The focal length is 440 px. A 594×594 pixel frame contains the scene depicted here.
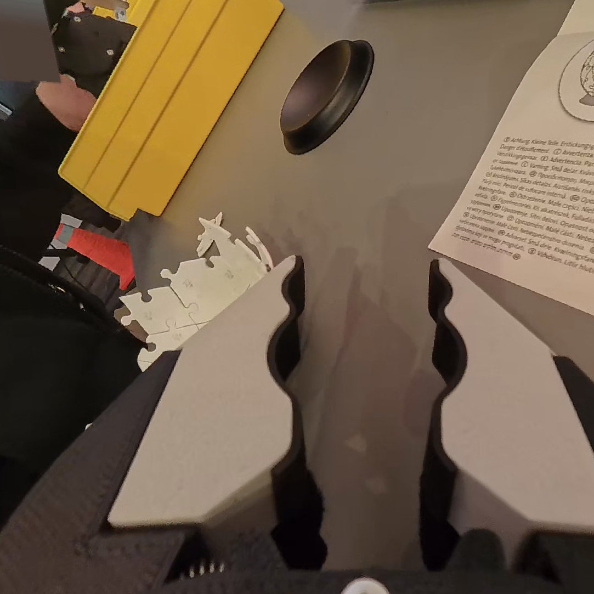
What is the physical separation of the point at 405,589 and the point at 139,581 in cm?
3.3

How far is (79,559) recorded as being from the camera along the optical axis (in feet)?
0.20

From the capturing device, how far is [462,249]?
0.560ft

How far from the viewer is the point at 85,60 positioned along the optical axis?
0.49 meters

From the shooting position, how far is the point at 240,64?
489 millimetres

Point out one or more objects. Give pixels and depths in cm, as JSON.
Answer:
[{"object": "bin", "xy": [180, 74], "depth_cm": 47.3}, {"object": "table", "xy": [408, 177], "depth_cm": 21.4}]

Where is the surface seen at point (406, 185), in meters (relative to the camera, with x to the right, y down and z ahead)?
(0.058, -0.055, 0.213)

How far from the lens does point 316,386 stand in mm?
210

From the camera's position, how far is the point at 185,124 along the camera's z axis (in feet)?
1.64

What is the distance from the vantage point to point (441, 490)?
7.1 centimetres

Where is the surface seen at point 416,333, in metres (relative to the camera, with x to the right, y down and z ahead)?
(0.051, 0.015, 0.173)

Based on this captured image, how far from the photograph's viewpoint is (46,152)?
585mm

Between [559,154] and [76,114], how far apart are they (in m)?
0.55
